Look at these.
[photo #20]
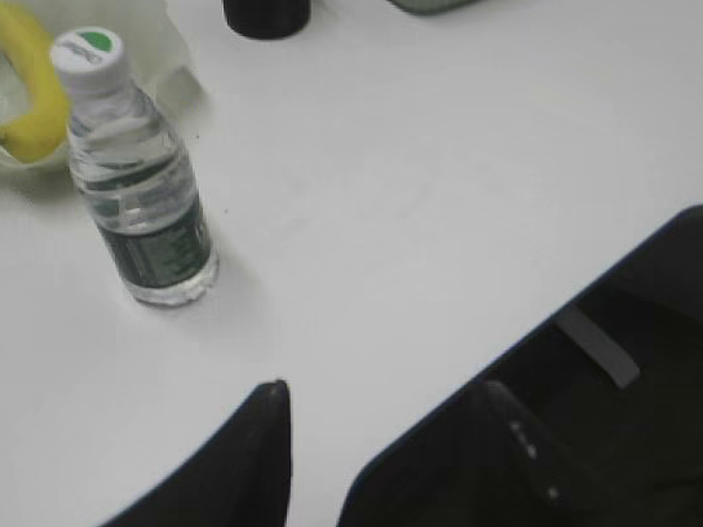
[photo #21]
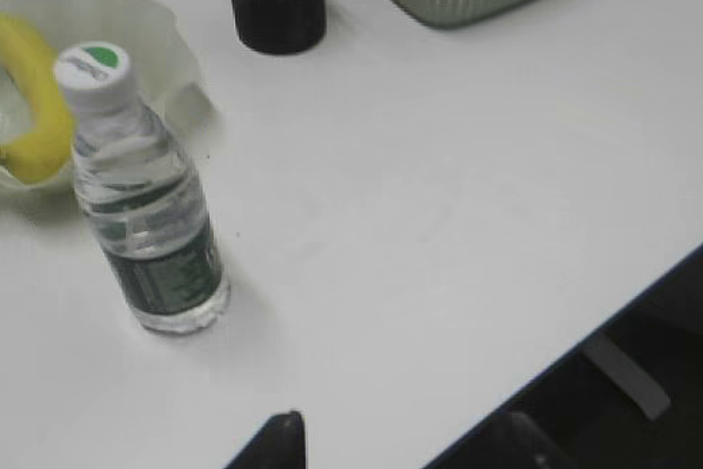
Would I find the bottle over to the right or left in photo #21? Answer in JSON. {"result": "left"}
